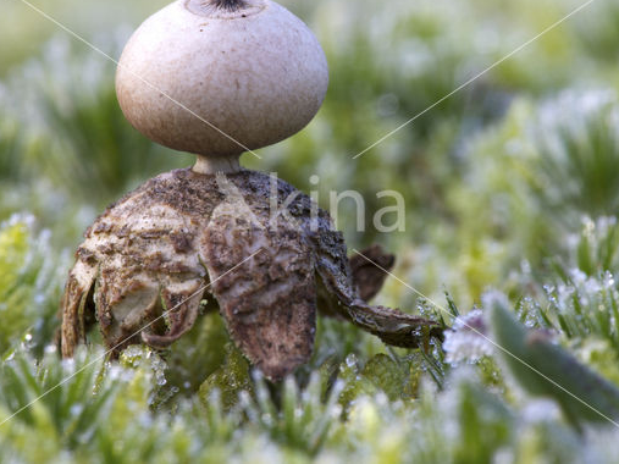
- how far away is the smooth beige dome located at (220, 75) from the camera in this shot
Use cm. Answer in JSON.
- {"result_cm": 6.4}
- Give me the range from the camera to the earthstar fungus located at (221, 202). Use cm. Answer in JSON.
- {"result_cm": 6.8}
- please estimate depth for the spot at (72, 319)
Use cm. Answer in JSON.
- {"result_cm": 6.9}
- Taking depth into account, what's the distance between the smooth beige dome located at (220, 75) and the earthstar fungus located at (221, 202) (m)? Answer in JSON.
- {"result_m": 0.009}
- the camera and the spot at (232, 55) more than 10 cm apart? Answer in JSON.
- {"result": false}
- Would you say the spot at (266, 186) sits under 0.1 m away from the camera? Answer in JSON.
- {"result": true}
